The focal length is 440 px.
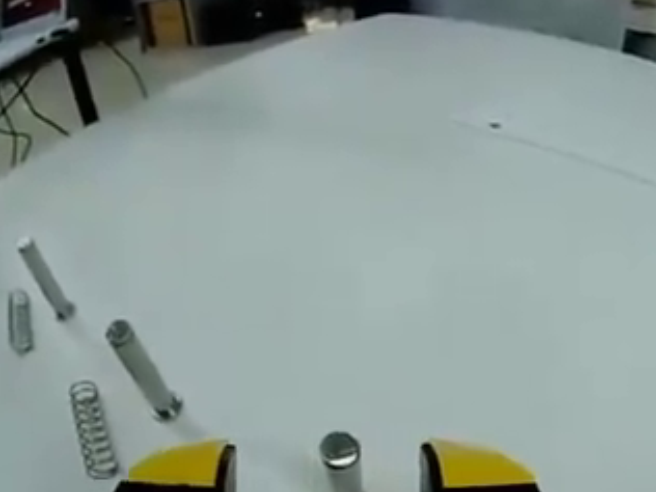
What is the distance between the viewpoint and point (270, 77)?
0.62 metres

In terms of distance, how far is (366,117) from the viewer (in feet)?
1.49

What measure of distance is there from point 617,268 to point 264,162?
11.68 inches

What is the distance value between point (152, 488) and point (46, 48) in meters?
0.62

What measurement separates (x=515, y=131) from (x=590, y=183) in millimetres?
111

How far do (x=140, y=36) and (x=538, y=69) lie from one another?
16.826 feet

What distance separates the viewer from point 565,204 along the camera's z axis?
0.30 meters

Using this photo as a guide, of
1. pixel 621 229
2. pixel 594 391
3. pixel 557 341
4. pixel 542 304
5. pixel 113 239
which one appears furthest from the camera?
pixel 113 239

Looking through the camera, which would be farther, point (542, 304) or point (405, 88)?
point (405, 88)

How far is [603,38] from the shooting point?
32.48 inches

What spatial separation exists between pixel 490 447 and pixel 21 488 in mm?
221

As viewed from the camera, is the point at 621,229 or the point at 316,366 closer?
the point at 316,366

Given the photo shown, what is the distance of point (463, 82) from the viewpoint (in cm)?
54.4

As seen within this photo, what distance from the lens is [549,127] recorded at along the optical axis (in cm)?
41.5

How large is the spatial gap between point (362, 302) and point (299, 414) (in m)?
0.08

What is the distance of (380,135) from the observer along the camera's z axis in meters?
0.41

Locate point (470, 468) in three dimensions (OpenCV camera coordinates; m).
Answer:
(0.032, 0.049, 0.086)

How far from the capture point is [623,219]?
0.28 m

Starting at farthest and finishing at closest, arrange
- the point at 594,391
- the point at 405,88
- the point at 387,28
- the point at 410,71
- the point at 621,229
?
the point at 387,28, the point at 410,71, the point at 405,88, the point at 621,229, the point at 594,391

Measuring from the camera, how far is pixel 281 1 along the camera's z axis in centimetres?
485.0

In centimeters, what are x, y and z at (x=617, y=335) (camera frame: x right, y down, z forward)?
(15.9, 4.7, 20.0)

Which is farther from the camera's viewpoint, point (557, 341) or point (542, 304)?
point (542, 304)

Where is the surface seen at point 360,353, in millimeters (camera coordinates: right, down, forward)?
(16, 53, 213)
